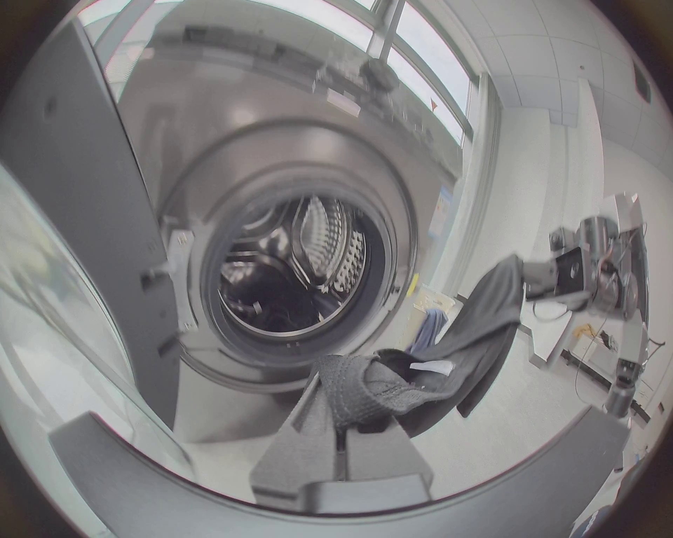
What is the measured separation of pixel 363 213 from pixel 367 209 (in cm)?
2.3

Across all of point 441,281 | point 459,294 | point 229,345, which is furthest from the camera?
point 459,294

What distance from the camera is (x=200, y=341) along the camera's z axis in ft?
0.689

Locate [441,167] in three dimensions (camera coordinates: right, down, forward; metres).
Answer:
(0.209, -0.202, 0.304)

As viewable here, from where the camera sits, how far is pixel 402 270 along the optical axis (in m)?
0.372

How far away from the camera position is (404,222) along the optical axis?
0.321 metres

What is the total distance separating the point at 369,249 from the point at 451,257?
1.732m

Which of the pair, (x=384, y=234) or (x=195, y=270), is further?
(x=384, y=234)

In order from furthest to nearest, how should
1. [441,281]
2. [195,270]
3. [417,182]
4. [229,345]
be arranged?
[441,281] → [417,182] → [229,345] → [195,270]

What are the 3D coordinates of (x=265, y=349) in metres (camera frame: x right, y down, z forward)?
(-0.129, 0.147, 0.302)

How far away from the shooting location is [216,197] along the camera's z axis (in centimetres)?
16.5

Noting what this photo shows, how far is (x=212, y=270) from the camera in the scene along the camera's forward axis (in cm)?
18.8

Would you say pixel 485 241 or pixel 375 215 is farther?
pixel 485 241

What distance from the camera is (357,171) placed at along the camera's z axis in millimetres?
239

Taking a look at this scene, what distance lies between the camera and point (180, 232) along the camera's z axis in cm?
15.7

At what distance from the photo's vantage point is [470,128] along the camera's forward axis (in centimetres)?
141.4

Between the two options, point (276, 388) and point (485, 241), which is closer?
point (276, 388)

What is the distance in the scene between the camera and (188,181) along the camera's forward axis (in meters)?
0.143

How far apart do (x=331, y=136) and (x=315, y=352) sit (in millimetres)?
362

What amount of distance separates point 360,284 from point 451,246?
5.654 ft

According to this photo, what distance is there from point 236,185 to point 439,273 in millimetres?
2042

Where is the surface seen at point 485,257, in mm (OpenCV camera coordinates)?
(1849, -133, 1882)

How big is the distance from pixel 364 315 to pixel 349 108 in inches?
13.99
